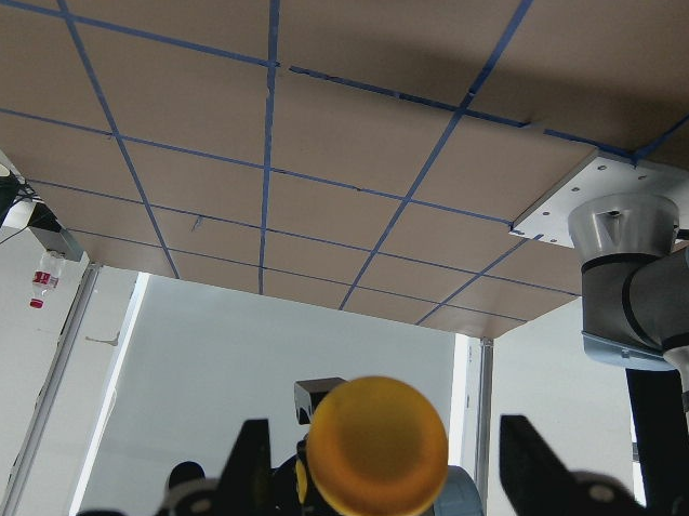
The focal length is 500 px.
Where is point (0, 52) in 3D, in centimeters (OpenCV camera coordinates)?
(-44.8, -26.8, 65.1)

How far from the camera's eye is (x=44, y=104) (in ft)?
2.440

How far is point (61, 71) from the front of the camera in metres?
0.670

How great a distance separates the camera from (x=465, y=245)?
97.6cm

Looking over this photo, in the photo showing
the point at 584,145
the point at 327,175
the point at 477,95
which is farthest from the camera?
the point at 327,175

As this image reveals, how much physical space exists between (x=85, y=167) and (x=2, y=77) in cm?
22.7

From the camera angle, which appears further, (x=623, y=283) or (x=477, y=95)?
(x=623, y=283)

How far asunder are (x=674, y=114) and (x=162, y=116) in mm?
663

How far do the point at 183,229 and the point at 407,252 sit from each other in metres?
0.490

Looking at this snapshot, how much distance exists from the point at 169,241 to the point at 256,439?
1122 millimetres

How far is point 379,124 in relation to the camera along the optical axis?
2.216 feet

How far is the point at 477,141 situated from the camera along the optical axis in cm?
67.6

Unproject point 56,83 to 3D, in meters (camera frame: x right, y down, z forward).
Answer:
(-0.398, -0.241, 0.696)

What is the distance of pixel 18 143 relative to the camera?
86.3 cm

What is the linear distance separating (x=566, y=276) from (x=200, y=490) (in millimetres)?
1040

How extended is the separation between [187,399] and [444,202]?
1.863 m

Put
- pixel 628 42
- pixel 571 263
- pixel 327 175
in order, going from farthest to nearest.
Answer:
1. pixel 571 263
2. pixel 327 175
3. pixel 628 42

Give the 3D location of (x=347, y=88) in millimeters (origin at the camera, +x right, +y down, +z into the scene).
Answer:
(4, -209, 620)

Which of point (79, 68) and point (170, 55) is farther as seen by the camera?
point (79, 68)

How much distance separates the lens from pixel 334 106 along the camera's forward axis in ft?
2.152

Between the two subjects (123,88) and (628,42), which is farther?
(123,88)

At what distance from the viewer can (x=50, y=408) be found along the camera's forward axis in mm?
1280

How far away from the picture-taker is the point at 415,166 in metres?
0.752
